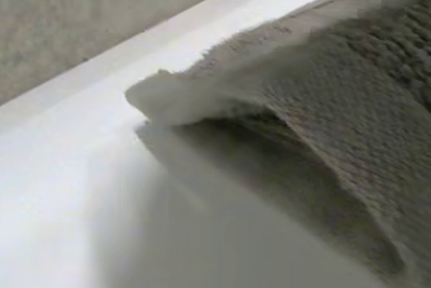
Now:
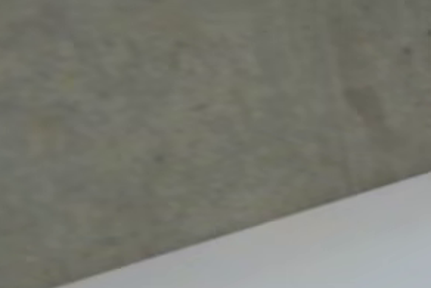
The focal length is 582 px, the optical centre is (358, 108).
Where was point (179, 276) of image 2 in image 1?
[111, 62]
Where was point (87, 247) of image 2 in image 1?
out of view
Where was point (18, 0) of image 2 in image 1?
out of view
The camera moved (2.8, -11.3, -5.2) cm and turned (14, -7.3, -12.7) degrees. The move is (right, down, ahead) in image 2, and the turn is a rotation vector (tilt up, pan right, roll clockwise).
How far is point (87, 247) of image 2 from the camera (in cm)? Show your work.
Same point in image 1: out of view, so can't triangulate
Depth by eye ≈ 59.0 cm
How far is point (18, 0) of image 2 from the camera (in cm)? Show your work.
Same point in image 1: out of view, so can't triangulate
Depth by eye ≈ 55.7 cm
